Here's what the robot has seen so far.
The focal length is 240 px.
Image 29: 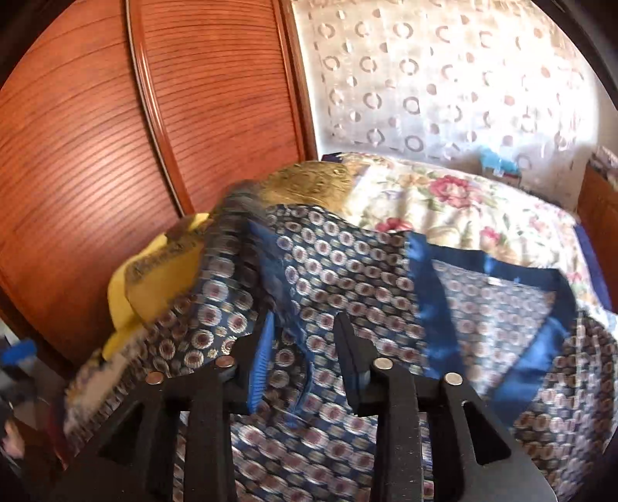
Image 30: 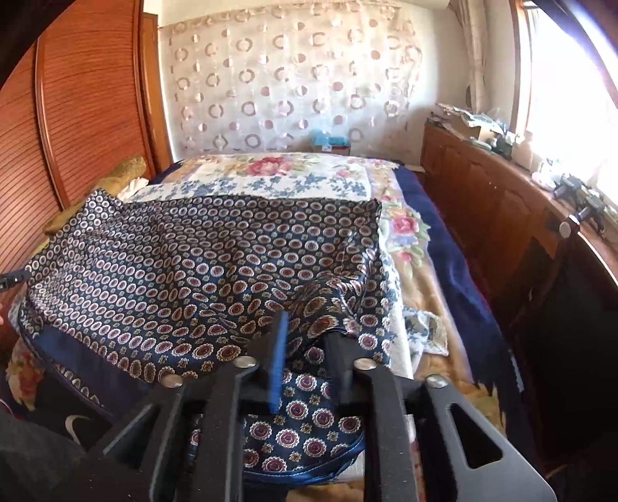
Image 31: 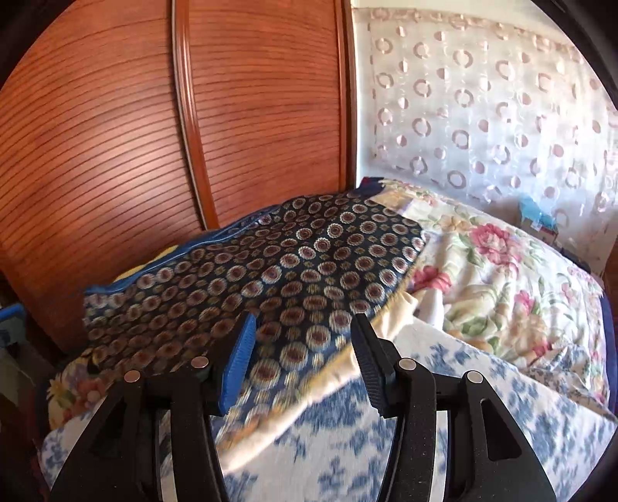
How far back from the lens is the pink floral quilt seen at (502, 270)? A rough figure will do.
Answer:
around 585 mm
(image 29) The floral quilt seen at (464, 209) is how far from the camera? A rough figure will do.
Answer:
around 754 mm
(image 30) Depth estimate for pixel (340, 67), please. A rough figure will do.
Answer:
around 1492 mm
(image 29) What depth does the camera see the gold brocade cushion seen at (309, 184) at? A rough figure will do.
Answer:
around 303 mm
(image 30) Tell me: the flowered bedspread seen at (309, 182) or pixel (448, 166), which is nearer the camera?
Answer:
the flowered bedspread seen at (309, 182)
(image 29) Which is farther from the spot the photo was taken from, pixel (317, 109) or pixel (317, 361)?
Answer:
pixel (317, 109)
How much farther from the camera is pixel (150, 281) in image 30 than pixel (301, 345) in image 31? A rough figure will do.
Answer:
91 mm
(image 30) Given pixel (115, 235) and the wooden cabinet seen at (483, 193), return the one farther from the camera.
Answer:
the wooden cabinet seen at (483, 193)
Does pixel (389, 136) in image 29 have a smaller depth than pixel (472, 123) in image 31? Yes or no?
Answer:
no
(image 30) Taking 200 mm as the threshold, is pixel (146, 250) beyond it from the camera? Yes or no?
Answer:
yes
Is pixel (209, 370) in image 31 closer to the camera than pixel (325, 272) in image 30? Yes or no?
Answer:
yes
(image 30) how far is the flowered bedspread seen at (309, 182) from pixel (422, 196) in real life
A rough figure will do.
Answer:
around 796 mm
